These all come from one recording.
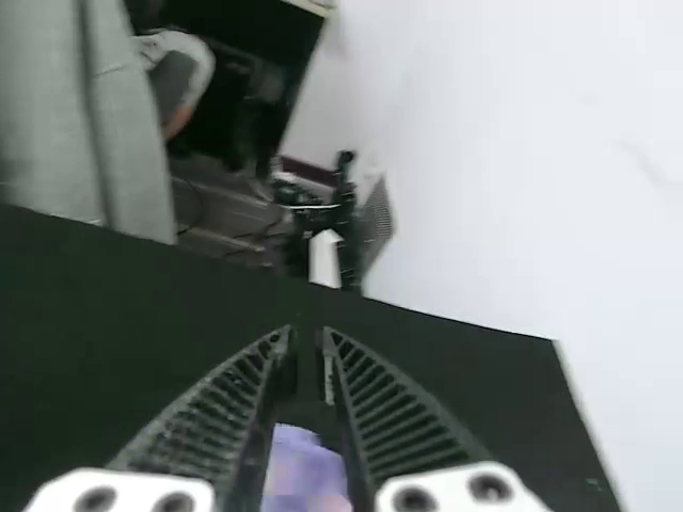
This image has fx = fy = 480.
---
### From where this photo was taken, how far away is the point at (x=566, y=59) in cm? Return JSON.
{"result_cm": 74.7}

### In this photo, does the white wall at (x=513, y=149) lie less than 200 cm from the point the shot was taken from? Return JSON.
{"result": true}

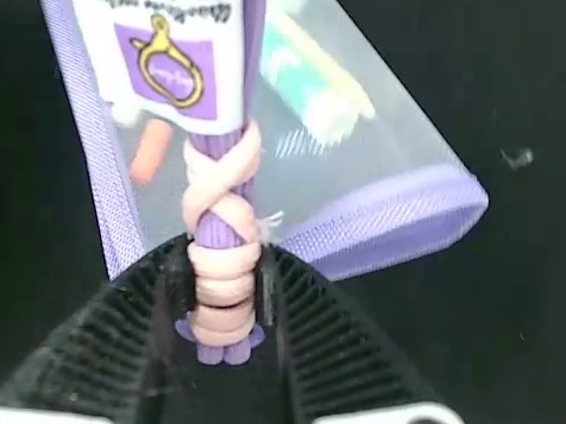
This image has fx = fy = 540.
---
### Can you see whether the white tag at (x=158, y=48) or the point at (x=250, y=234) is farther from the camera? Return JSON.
{"result": "point at (x=250, y=234)"}

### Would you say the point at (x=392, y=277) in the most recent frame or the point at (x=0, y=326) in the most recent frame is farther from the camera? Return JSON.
{"result": "point at (x=392, y=277) in the most recent frame"}

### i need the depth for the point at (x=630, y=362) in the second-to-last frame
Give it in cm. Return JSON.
{"result_cm": 54.4}

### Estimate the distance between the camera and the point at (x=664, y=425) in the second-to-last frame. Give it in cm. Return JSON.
{"result_cm": 49.5}

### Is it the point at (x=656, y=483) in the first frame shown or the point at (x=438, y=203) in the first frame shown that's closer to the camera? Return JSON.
{"result": "point at (x=656, y=483) in the first frame shown"}

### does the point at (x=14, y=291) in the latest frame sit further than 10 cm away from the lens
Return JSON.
{"result": true}

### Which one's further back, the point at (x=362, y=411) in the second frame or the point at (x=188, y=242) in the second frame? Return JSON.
{"result": "point at (x=188, y=242) in the second frame"}

